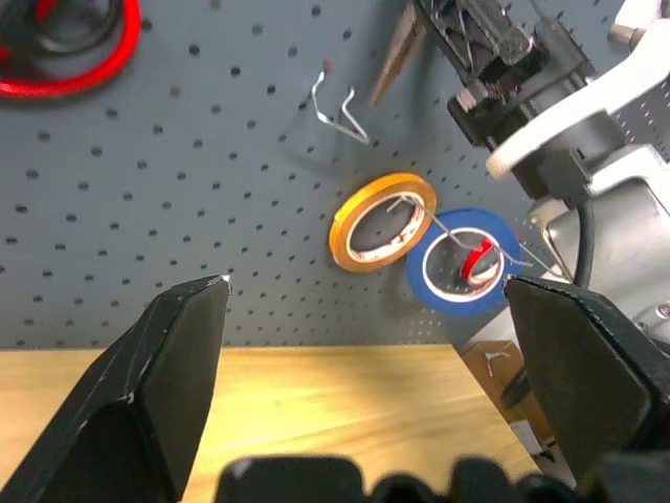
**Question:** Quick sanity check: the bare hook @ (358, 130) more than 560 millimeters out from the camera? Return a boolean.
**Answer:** False

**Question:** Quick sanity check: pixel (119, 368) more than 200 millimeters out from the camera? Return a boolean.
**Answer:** False

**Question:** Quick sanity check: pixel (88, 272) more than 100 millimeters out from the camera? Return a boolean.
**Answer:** True

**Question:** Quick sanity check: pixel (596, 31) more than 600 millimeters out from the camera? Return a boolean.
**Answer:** False

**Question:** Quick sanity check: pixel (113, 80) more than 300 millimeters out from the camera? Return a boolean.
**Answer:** False

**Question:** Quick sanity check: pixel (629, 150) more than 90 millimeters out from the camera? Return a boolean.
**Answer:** True

